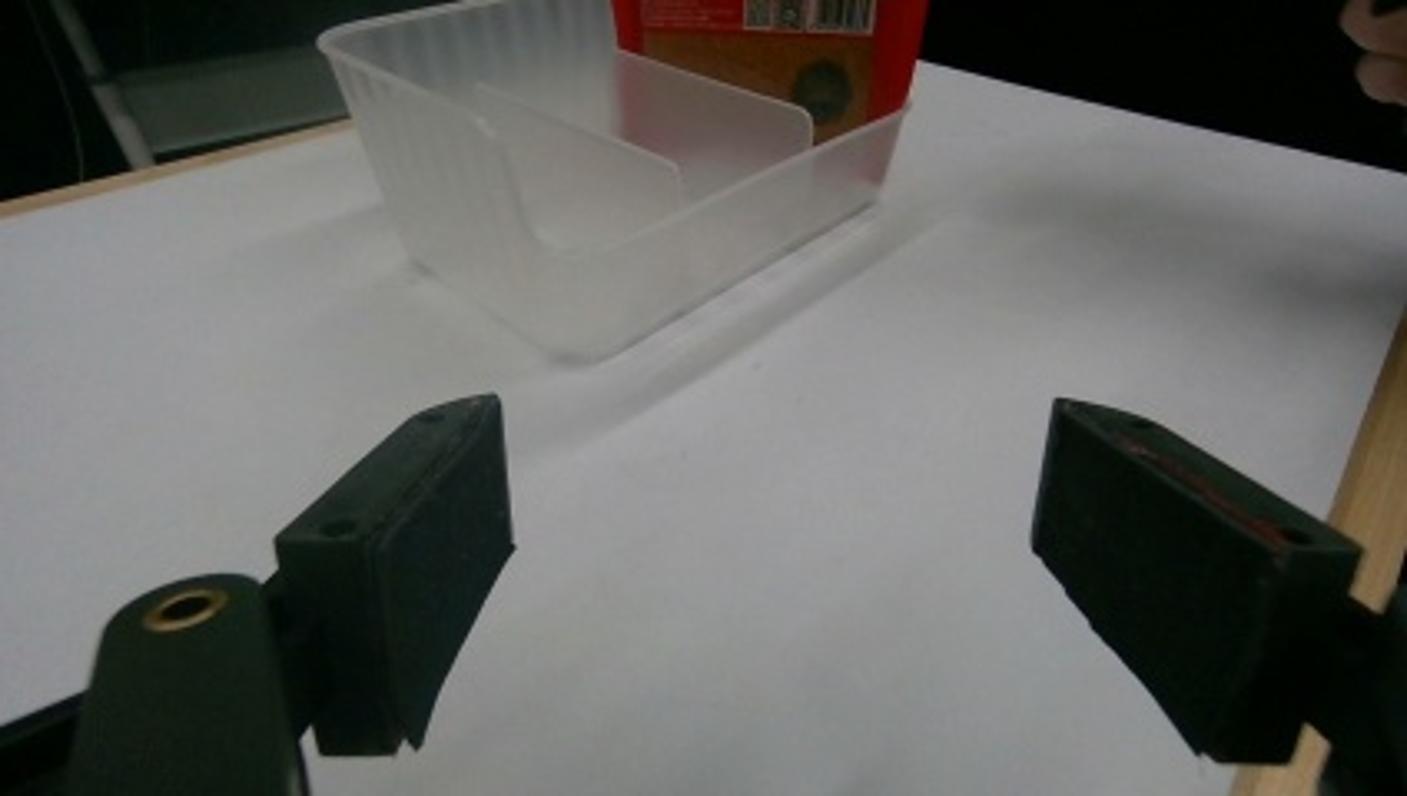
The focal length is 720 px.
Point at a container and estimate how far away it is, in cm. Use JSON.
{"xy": [602, 184], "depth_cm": 28.0}
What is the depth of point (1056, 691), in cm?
17.7
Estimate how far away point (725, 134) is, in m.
0.323
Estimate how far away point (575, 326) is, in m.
0.251
